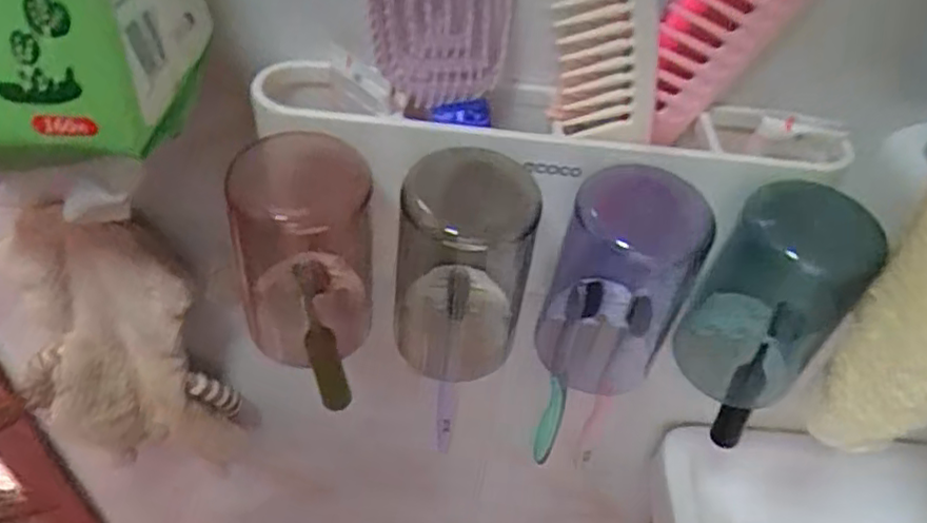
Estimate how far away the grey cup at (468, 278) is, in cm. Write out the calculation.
Opposite edges: (482, 148), (434, 380)
Real span ≈ 12.4 cm
Span in pixels = sqrt((482 - 434)^2 + (380 - 148)^2) = 237 px
Focal length ≈ 680 px
Distance = focal length * real span / span in pixels = 680 * 12.4 / 237 = 35.6 cm
